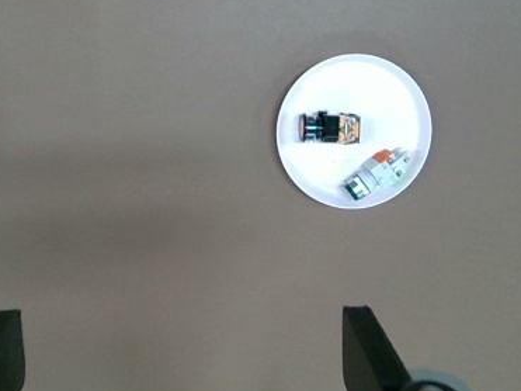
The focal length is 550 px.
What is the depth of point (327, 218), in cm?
67.0
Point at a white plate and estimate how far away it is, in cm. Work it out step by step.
Position in the image: (365, 86)
Opposite edges: (277, 132), (431, 132)
Size in the image = 431 - 277 = 154 px
Physical size ≈ 18.5 cm
Depth = focal length × physical size / size in the image = 550 × 18.5 / 154 = 66.1 cm
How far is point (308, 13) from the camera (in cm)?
64.5
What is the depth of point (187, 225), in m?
0.669
